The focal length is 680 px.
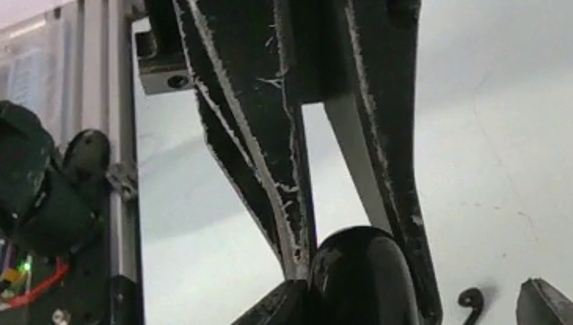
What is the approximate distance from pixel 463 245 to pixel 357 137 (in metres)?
0.345

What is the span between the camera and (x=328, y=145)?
57.8 cm

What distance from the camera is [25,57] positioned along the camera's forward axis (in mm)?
806

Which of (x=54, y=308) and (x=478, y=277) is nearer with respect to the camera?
(x=478, y=277)

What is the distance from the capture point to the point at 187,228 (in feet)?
1.948

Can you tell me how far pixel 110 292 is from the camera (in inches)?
22.65

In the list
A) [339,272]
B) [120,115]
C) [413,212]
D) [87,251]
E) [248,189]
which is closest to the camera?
[339,272]

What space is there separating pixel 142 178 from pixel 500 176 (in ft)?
1.069

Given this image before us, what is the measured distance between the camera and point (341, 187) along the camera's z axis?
1.803ft

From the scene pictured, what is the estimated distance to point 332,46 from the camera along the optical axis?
16.1cm

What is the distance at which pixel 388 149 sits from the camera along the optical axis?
15.4 centimetres

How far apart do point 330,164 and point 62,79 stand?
337 mm

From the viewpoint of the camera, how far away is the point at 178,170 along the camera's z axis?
0.635m

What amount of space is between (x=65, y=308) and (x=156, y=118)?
19.7 centimetres

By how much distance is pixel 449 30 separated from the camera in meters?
0.601

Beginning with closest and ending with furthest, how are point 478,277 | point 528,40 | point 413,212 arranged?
1. point 413,212
2. point 478,277
3. point 528,40

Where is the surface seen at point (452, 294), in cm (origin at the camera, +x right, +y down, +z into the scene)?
(11.8, 9.3, 46.3)

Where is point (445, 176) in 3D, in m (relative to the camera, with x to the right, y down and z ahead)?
(0.124, 0.011, 0.517)

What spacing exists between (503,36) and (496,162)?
128 mm

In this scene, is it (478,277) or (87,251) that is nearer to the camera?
(478,277)

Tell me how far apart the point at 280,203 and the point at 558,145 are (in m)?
0.393

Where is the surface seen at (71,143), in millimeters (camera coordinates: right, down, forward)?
(-194, -16, 679)

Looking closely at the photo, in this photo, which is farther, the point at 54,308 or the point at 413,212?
the point at 54,308
